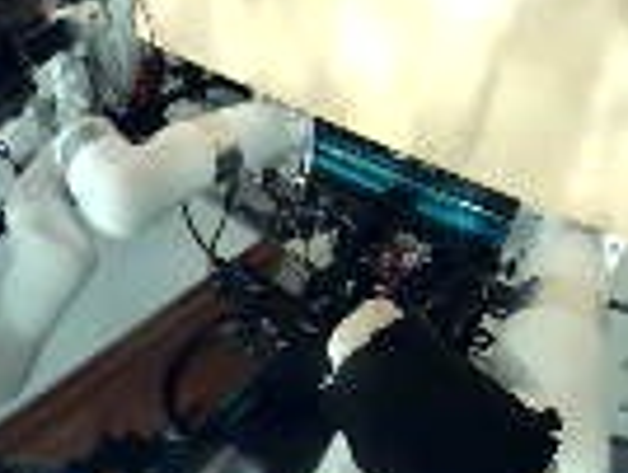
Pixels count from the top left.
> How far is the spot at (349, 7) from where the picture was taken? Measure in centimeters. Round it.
Approximately 34 cm.
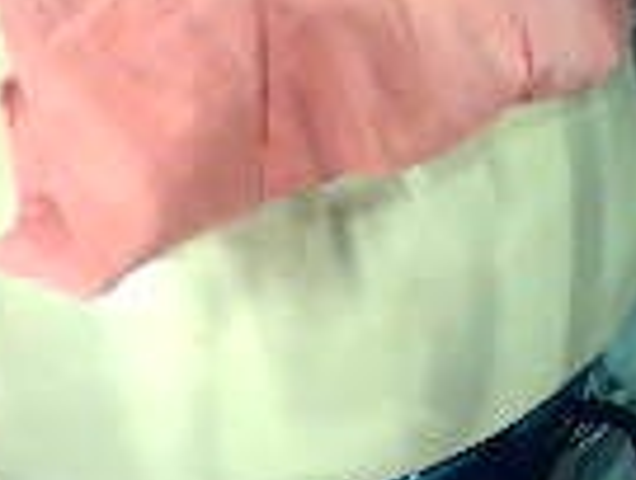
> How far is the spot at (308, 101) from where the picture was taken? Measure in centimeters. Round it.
Approximately 16 cm.
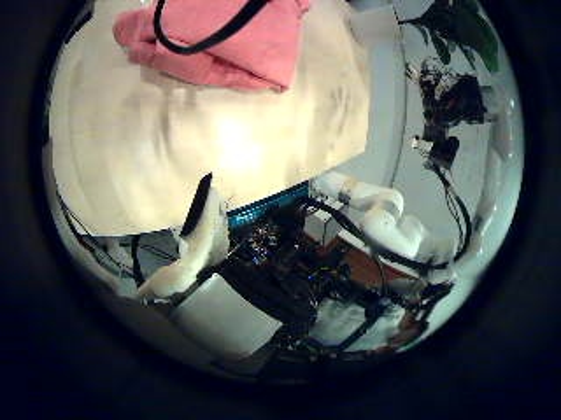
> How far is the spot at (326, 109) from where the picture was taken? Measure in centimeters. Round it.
Approximately 40 cm.
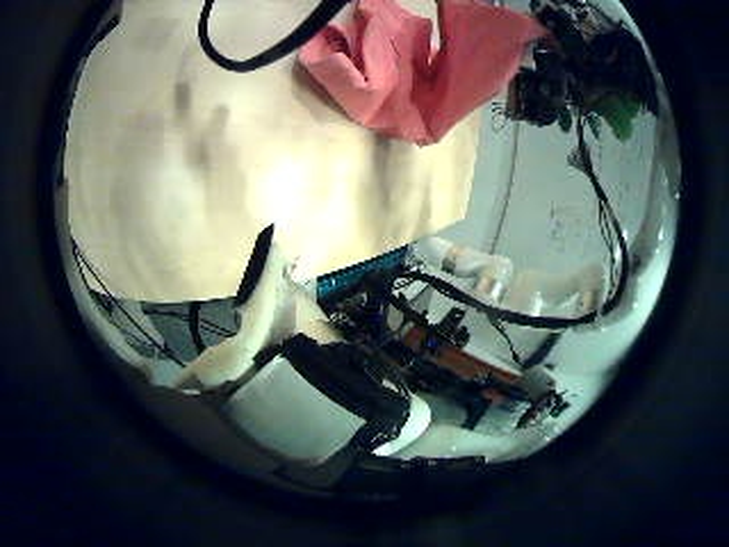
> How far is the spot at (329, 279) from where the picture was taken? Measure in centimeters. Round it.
Approximately 35 cm.
